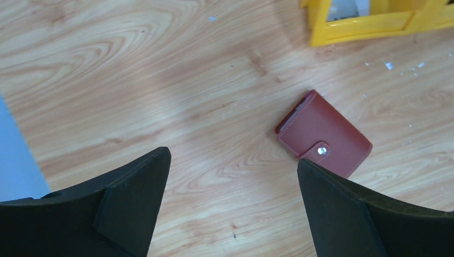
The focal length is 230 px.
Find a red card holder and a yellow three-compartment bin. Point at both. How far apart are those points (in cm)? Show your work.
Red card holder: pixel (316, 132), depth ~ 27.9 cm
Yellow three-compartment bin: pixel (399, 17), depth ~ 24.3 cm
Difference across the image ~ 14.5 cm
Depth difference = 27.9 - 24.3 = 3.6 cm
Distance = sqrt(difference across the image**2 + depth difference**2) = sqrt(14.5**2 + 3.6**2) = 14.9 cm
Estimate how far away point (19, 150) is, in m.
0.305
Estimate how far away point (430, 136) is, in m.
0.306
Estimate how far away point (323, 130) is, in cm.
27.9
